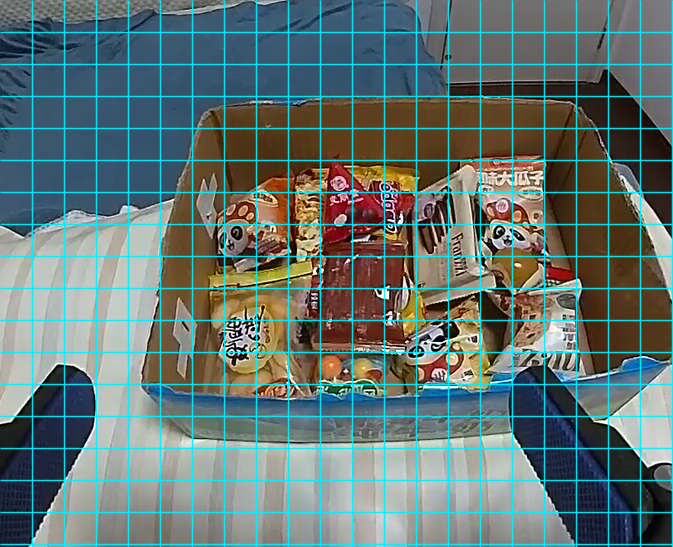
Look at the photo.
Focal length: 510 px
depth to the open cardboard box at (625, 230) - 13.8 in
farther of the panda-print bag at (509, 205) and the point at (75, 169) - The point at (75, 169)
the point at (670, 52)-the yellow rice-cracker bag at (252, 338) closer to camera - The yellow rice-cracker bag at (252, 338)
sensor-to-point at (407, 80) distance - 44.9 in
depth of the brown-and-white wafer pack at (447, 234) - 16.4 in
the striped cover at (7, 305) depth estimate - 15.4 in
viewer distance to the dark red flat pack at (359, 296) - 14.8 in
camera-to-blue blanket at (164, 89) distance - 45.9 in
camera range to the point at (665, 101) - 66.0 in
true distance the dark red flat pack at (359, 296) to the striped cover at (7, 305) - 12.4 in
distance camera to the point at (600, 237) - 15.2 in
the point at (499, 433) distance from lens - 14.1 in
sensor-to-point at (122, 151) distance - 41.1 in
